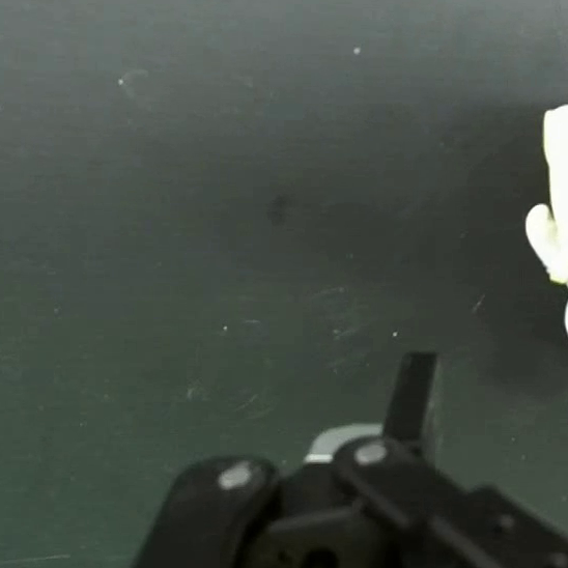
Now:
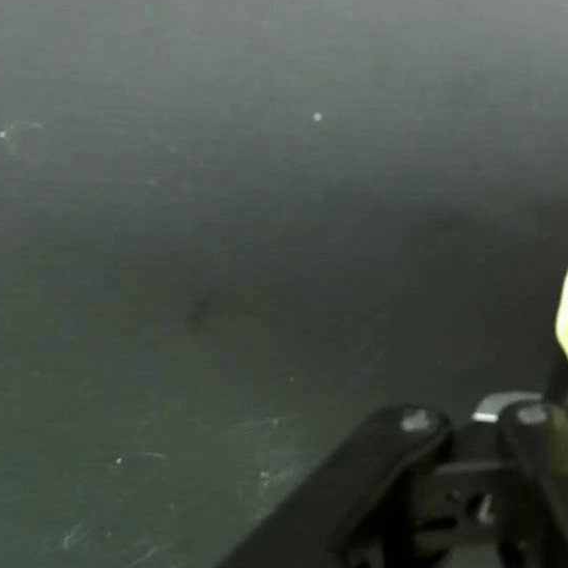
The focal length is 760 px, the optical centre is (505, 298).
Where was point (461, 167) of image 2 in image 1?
[468, 82]
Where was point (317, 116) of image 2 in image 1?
[357, 50]
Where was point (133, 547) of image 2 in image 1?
[240, 394]
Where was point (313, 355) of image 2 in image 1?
[366, 236]
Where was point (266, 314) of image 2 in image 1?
[328, 207]
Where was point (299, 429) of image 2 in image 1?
[359, 294]
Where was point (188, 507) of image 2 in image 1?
[279, 360]
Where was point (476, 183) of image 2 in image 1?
[480, 94]
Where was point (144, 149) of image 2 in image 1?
[228, 86]
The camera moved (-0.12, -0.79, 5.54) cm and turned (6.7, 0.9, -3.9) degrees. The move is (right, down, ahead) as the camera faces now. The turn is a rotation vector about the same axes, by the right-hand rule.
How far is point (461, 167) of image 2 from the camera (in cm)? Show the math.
In image 1: (468, 82)
Lens distortion: small
With the camera's turn undone = (468, 82) rotated by (-6.7, -0.9, 3.9) degrees = (469, 173)
Shift in x = 469 - 461 = 8 px, too small to triangulate
Depth ~ 15.9 cm
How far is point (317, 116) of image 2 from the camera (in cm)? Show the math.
In image 1: (357, 50)
Lens distortion: small
With the camera's turn undone = (357, 50) rotated by (-6.7, -0.9, 3.9) degrees = (363, 135)
Shift in x = 363 - 317 = 46 px
Pixels from centre = 363 - 505 = -142 px
Depth = (focal length * move right - pixels from centre * move ahead) / shift = (760 * (-0.12) - (-142) * 5.54) / 46 = (-91.2 - (-786.68)) / 46 = 695.48 / 46 = 15.1 cm
